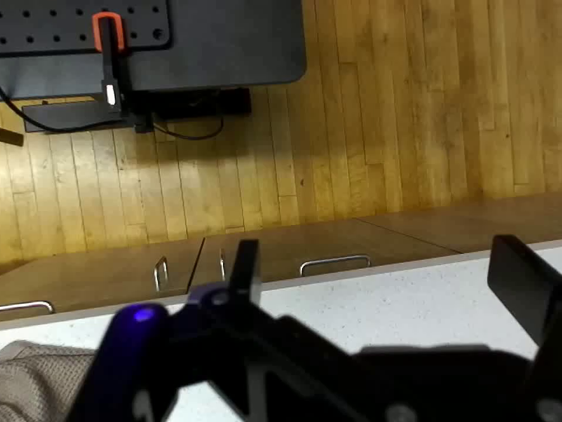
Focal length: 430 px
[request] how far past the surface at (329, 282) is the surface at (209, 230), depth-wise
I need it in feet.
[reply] Around 3.0ft, I think.
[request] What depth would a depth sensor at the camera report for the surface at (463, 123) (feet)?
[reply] Somewhere near 5.0ft.
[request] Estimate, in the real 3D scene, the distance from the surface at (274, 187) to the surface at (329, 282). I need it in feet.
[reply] About 3.2ft.
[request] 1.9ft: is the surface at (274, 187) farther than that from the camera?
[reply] Yes
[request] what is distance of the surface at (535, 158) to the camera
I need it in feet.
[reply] Roughly 5.2ft from the viewpoint.
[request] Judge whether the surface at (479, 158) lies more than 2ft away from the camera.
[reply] Yes
